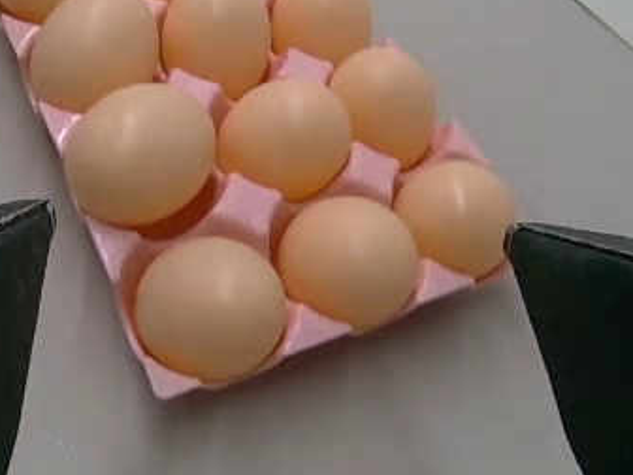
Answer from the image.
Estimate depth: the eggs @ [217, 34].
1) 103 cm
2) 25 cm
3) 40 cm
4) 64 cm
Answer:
2) 25 cm
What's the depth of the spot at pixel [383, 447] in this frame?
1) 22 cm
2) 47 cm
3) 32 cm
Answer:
1) 22 cm
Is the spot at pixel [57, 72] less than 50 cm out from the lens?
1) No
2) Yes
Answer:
2) Yes
